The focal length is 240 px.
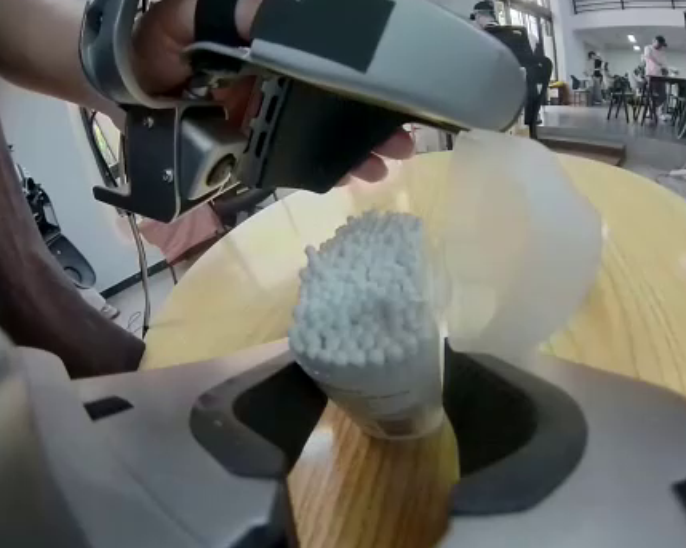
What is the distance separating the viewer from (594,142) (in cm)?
141.6

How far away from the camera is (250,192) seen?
76.25 inches

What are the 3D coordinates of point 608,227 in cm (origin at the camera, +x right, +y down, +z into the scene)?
(23.3, -2.8, 13.4)

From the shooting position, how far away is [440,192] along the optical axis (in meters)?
0.288

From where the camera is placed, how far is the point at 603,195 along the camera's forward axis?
0.528ft

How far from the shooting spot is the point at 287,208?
38.1 centimetres

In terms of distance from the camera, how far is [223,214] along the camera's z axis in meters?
1.957

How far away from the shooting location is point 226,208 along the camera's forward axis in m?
1.924

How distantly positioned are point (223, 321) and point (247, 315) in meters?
0.026

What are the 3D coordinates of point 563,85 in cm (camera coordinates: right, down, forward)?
(538.0, -444.8, 319.3)

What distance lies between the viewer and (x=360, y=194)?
0.353 m

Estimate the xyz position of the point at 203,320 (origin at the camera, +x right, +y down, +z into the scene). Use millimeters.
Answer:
(-135, 48, 228)

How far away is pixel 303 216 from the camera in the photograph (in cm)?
34.2
